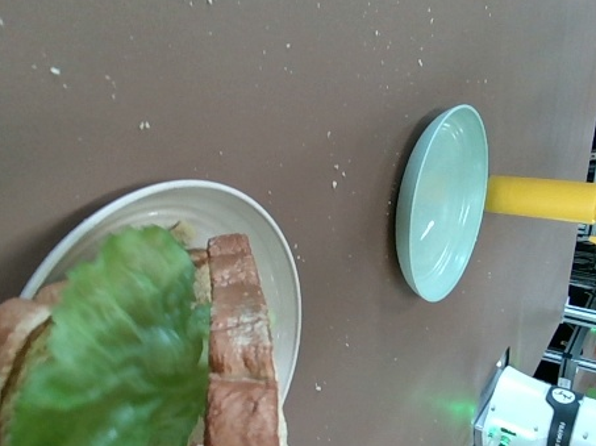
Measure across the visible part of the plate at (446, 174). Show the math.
Real size ≈ 19.1 cm
Opposite edges: (425, 299), (457, 107)
Apparent size = √((457 - 425)² + (299 - 107)²) = 195 px
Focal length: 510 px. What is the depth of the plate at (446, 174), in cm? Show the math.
Depth = focal length · real size / apparent size = 510 · 19.1 / 195 = 50.0 cm
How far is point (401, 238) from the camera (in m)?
0.472
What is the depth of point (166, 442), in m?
0.205
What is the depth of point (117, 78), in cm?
23.3
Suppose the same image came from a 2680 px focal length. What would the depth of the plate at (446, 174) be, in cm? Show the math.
Depth = focal length · real size / apparent size = 2680 · 19.1 / 195 = 262.5 cm
